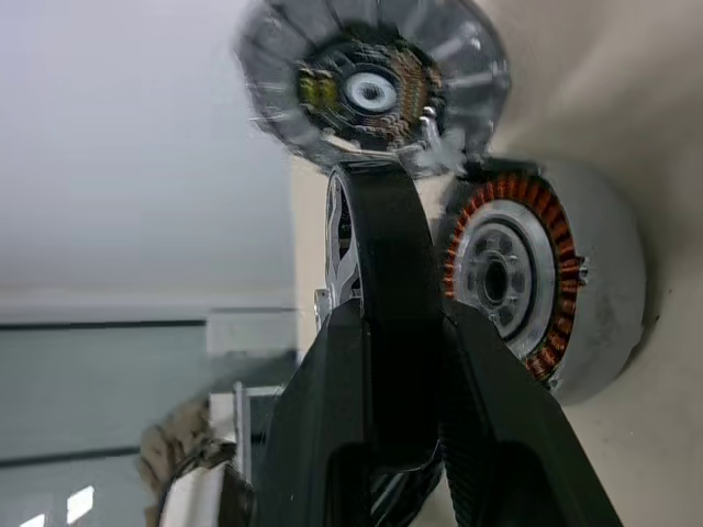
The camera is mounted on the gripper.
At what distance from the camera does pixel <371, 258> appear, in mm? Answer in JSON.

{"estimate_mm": 81}

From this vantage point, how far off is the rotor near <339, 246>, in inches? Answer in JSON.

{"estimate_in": 4.7}

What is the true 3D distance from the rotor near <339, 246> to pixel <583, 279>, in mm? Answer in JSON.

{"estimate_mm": 72}

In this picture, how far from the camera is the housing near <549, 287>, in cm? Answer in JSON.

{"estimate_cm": 13.7}

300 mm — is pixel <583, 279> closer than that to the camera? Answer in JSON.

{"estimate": true}

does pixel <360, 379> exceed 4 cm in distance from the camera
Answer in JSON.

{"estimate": true}

